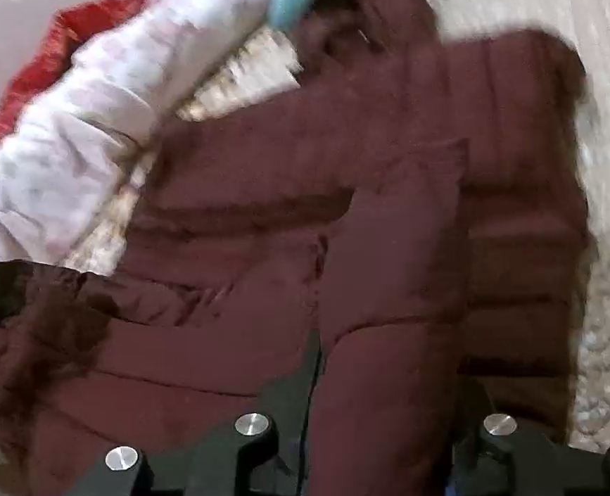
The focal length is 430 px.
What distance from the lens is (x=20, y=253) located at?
679mm

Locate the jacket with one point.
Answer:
(362,181)

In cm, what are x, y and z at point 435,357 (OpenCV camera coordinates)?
(2.5, 2.2, 8.2)

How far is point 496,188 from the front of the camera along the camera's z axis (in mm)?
248

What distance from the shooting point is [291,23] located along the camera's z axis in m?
0.79

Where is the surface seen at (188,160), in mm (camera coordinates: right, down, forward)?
(-141, -101, 496)

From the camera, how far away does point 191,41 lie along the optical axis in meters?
0.86

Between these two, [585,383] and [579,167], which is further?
[579,167]

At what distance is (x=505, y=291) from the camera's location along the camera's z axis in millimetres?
218

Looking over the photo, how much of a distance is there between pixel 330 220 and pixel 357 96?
123 millimetres

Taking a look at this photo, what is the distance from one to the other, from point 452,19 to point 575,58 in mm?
305

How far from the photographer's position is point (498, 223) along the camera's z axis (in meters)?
0.25

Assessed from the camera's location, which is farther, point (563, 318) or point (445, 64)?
point (445, 64)

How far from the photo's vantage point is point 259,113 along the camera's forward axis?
46.6 centimetres

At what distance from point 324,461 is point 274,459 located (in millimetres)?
11

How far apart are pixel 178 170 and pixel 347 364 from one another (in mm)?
455

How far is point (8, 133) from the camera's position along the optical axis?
90.6 centimetres

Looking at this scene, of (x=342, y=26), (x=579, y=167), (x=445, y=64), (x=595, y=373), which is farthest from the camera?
(x=342, y=26)
